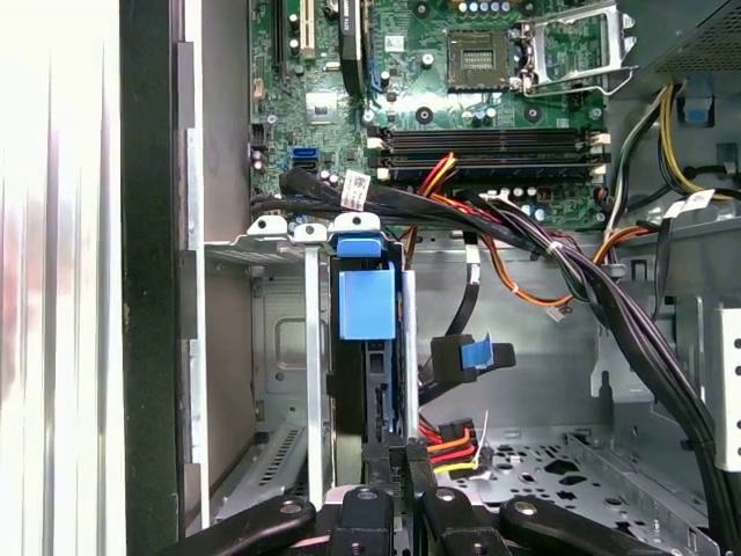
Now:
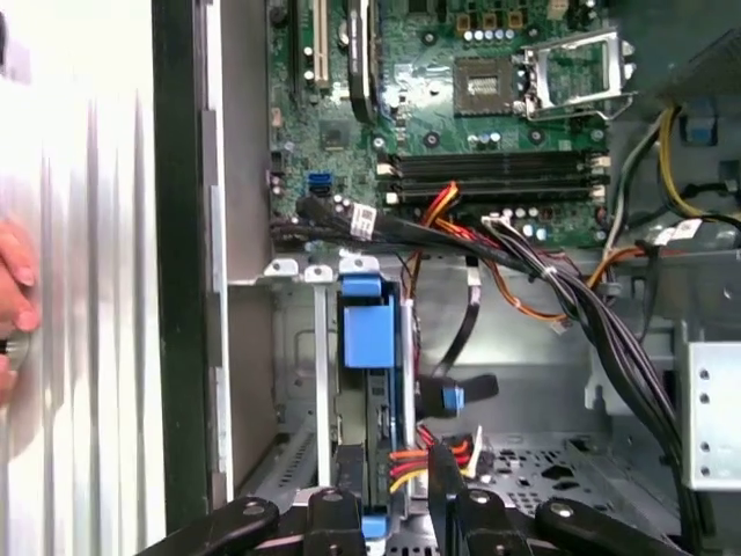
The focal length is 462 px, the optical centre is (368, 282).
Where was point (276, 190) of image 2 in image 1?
[257, 165]
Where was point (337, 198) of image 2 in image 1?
[324, 174]
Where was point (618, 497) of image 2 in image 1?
[632, 489]
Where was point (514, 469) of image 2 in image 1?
[515, 465]
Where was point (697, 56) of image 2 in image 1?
[708, 18]
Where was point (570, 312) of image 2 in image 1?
[576, 291]
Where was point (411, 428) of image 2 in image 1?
[415, 411]
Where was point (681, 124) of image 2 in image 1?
[678, 105]
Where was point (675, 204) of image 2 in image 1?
[678, 182]
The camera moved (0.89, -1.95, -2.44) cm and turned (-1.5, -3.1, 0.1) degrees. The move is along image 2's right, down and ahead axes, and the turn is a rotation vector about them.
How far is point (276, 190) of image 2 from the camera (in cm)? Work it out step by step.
Same point in image 1: (257, 165)
Lens distortion: small
With the camera's turn undone = (257, 165) rotated by (1.5, 3.1, -0.1) degrees = (282, 154)
Parallax in y = 154 - 190 = -36 px
Pixels from centre = 154 - 282 = -128 px
Depth = (focal length · move down - pixels from centre · move ahead) / parallax = (462 · (-1.95) - (-128) · (-2.44)) / (-36) = (-900.9 - 312.32) / (-36) = -1213.22 / (-36) = 33.7 cm
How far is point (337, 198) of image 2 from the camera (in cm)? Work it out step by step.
Same point in image 1: (324, 174)
Lens distortion: small
With the camera's turn undone = (324, 174) rotated by (1.5, 3.1, -0.1) degrees = (349, 162)
Parallax in y = 162 - 198 = -36 px
Pixels from centre = 162 - 282 = -120 px
Depth = (focal length · move down - pixels from centre · move ahead) / parallax = (462 · (-1.95) - (-120) · (-2.44)) / (-36) = (-900.9 - 292.8) / (-36) = -1193.7 / (-36) = 33.2 cm
